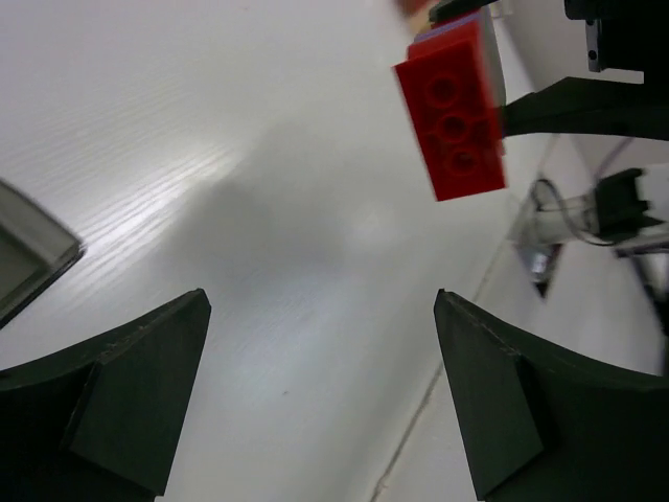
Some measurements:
> The surface at (572, 160) and the surface at (90, 180): which one is nearer to the camera?
The surface at (90, 180).
> The surface at (417, 207) and the surface at (633, 328): which one is nearer to the camera?
The surface at (417, 207).
> The surface at (458, 55) and the surface at (140, 425): which one is nearer to the camera?
The surface at (140, 425).
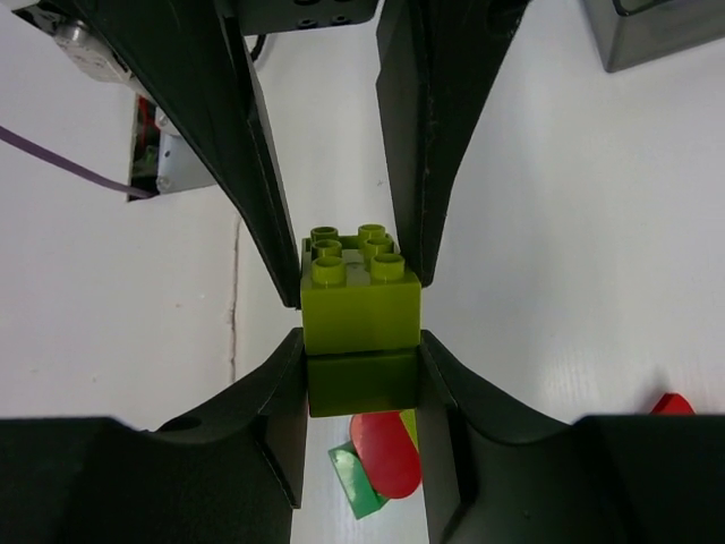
> The surface at (559, 155) and the surface at (148, 19): which one is nearer to the camera?
The surface at (148, 19).
> The surface at (78, 404) and the surface at (565, 290): which one is nearer to the camera?
The surface at (565, 290).
> The surface at (465, 510) and the surface at (253, 275): which one is nearer to the camera?
The surface at (465, 510).
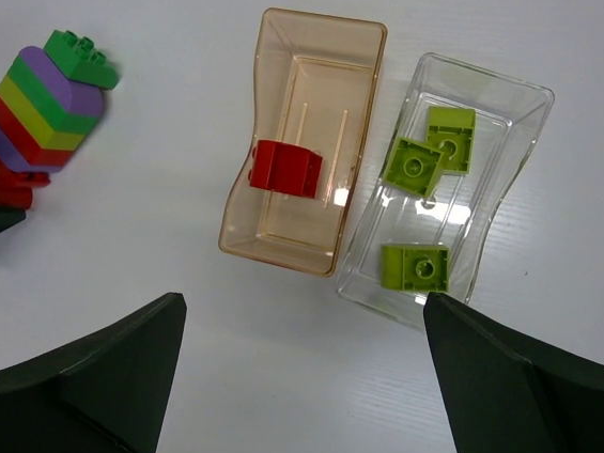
> The surface at (272, 377) and the surface at (445, 151): which one is nearer to the camera?
The surface at (445, 151).
